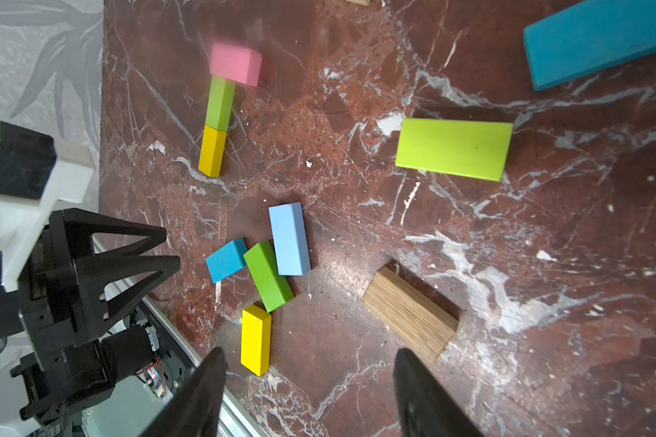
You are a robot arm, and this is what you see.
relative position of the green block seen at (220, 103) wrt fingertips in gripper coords left: 96 millimetres, then up: 42 millimetres, then forward: 242 millimetres
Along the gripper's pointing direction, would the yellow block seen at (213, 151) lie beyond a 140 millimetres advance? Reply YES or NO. YES
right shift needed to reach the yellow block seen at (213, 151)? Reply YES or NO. NO
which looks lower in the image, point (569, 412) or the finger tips point (569, 412)
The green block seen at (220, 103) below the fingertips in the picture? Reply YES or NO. NO
